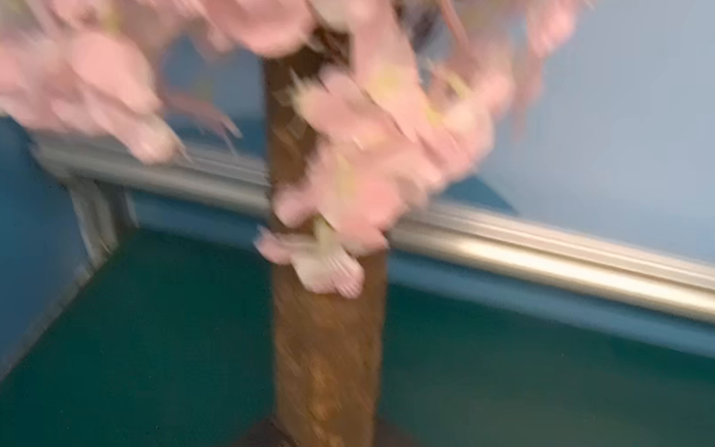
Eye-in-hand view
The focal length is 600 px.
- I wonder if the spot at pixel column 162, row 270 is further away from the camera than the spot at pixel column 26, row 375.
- yep
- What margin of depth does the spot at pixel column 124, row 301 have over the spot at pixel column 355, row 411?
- 191 millimeters
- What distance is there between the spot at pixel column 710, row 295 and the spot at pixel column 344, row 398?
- 324 millimeters
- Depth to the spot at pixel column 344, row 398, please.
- 270 millimeters
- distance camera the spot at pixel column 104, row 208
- 538 millimeters
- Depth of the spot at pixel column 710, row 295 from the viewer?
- 432 millimeters
